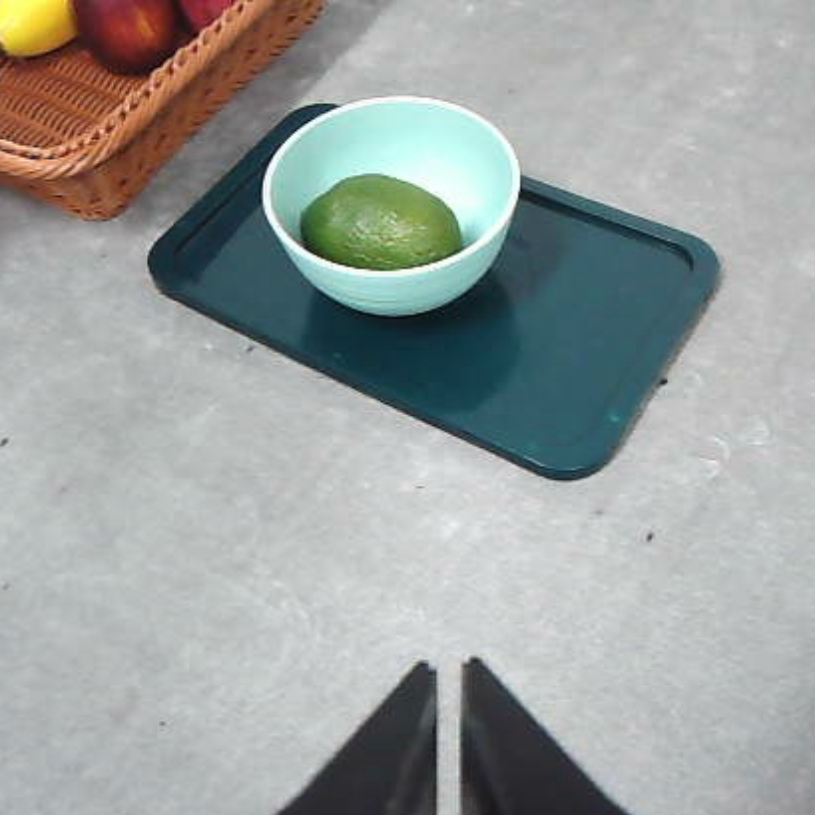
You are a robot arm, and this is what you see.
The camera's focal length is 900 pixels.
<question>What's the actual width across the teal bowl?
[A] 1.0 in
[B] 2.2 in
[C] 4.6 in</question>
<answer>[C] 4.6 in</answer>
